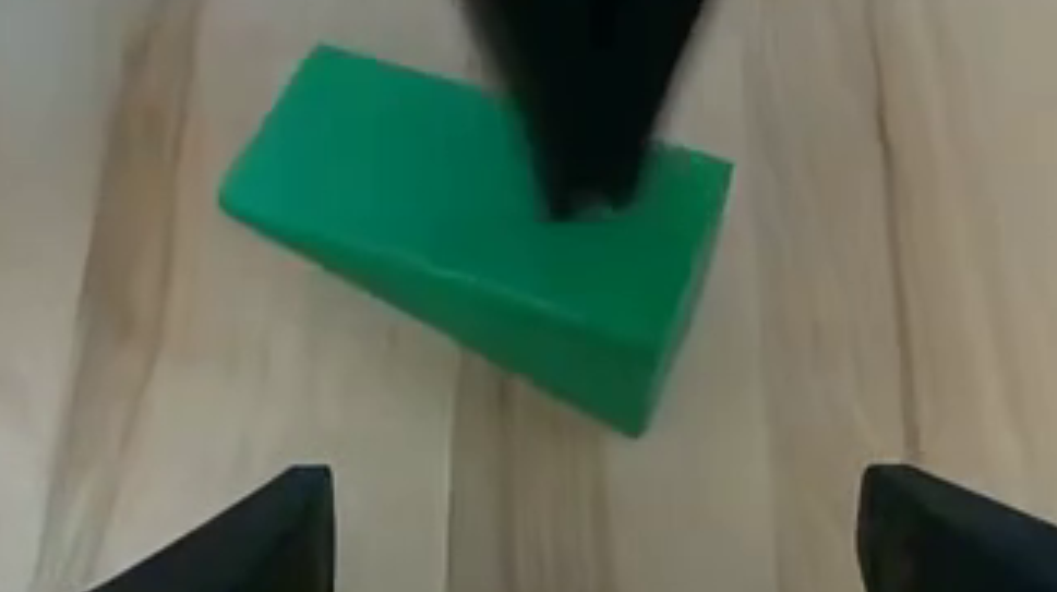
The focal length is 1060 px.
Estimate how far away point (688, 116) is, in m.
0.17
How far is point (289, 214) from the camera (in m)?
0.14
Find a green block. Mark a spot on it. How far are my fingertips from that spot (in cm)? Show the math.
Where the fingertips would meet: at (586, 528), depth ~ 11.0 cm
Green block: at (384, 171), depth ~ 13.8 cm
Forward = object depth - fingertip depth = 13.8 - 11.0 = 2.8 cm
Right of the fingertips ~ -2.4 cm
Down from the fingertips ~ -4.1 cm
Distance = sqrt(forward**2 + right**2 + down**2) = sqrt(2.8**2 + (-2.4)**2 + (-4.1)**2) = 5.5 cm
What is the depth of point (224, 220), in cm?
13.7
